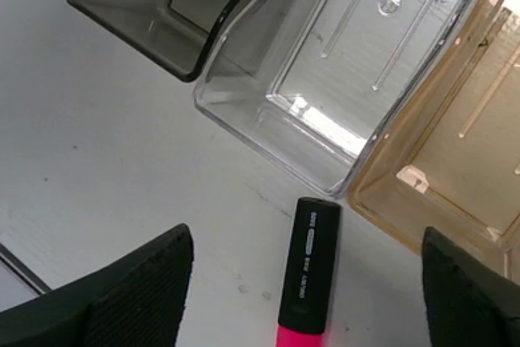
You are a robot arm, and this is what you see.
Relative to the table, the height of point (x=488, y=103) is 0.0 centimeters.
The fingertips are 13.1 centimeters off the table.
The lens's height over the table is 26.6 centimeters.
